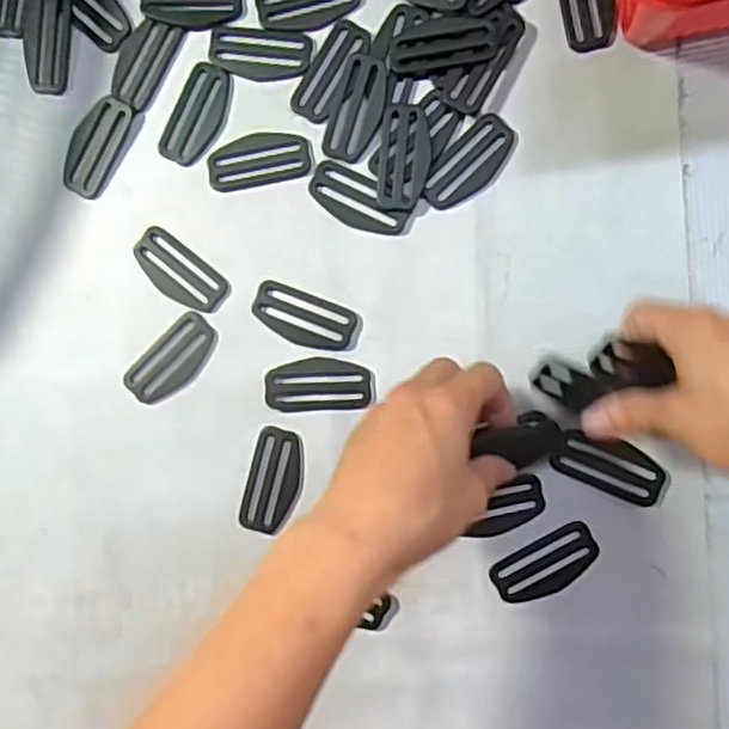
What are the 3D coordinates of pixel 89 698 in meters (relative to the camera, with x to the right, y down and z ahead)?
(-0.159, 0.193, 0.430)

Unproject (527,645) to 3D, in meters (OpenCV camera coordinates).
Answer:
(0.090, 0.155, 0.410)

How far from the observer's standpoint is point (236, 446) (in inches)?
16.88

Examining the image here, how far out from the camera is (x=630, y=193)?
1.350 ft

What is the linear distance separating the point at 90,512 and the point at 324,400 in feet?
0.509

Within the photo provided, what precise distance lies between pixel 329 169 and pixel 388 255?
0.061 meters

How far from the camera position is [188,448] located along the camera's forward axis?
43.5 cm

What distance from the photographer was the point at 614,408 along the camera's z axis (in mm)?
353

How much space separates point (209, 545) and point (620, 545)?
23.1cm

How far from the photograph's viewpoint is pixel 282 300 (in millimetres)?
431

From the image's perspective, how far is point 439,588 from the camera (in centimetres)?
41.3

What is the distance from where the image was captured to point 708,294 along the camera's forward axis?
1.325 ft

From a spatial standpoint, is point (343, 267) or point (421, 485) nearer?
point (421, 485)

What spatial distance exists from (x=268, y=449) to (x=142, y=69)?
0.239 meters

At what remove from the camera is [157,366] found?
43.8 cm

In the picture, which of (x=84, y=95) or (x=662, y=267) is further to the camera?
(x=84, y=95)

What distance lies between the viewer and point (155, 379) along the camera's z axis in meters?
0.438

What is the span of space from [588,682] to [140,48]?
448 mm

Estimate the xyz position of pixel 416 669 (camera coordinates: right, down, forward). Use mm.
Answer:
(29, 171, 416)

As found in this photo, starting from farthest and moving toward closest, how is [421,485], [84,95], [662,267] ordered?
1. [84,95]
2. [662,267]
3. [421,485]

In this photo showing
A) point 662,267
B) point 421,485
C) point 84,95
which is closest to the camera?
point 421,485

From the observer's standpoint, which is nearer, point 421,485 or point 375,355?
point 421,485

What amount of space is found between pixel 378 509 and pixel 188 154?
0.847 feet
